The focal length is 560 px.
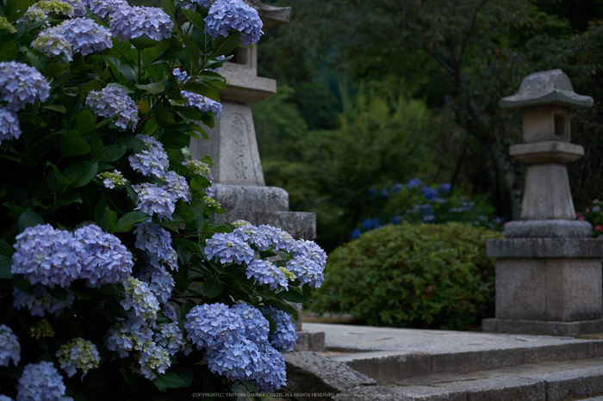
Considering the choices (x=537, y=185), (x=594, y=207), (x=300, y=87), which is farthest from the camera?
(x=300, y=87)

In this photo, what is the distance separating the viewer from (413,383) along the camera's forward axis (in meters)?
3.48

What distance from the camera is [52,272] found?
58.7 inches

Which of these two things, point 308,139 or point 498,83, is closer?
point 498,83

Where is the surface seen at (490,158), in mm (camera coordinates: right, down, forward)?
(3763, -831, 11195)

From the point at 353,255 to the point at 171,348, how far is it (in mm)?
4994

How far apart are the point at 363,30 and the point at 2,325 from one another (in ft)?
34.1

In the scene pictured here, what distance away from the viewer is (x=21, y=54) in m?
1.83

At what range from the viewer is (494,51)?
1077 cm

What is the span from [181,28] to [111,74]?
33 centimetres

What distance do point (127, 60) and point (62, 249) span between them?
774mm

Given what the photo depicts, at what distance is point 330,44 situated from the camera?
1165 centimetres

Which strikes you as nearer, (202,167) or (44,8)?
(44,8)

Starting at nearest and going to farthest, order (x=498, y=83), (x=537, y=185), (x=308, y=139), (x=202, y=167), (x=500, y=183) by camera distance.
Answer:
(x=202, y=167), (x=537, y=185), (x=498, y=83), (x=500, y=183), (x=308, y=139)

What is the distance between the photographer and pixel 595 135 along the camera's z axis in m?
8.57

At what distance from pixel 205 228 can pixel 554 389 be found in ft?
8.35

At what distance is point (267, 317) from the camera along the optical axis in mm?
2178

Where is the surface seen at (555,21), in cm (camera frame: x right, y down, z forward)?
(416, -293, 922)

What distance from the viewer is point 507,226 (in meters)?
5.72

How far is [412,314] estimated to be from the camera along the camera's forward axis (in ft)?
20.1

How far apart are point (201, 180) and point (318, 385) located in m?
1.22

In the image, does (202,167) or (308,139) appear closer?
(202,167)

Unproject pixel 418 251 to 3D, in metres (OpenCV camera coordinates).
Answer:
(1.32, 0.58, 6.35)
